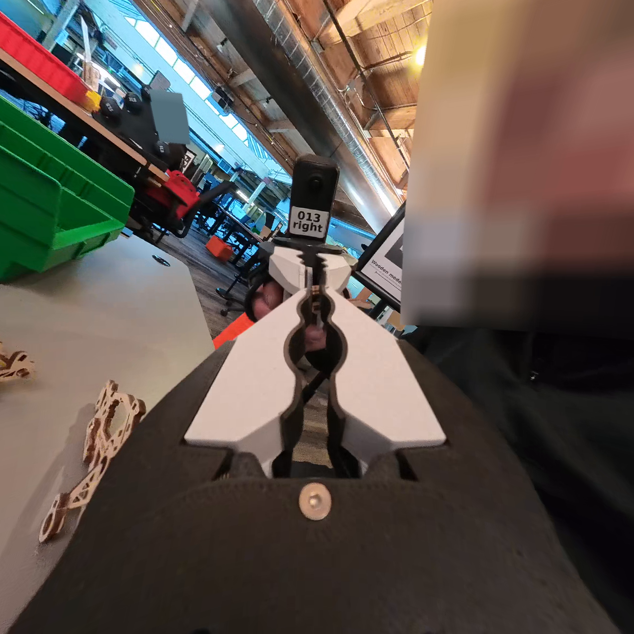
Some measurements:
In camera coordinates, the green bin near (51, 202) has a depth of 0.20 m.
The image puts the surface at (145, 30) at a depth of 4.91 m.
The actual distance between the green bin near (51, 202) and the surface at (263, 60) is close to 4.50 m.
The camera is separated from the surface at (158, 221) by 2.14 m.
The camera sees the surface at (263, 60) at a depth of 3.37 m.
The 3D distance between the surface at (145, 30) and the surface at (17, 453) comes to 7.77 m.
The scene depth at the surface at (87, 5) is 4.74 m.
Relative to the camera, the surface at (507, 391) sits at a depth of 0.27 m.
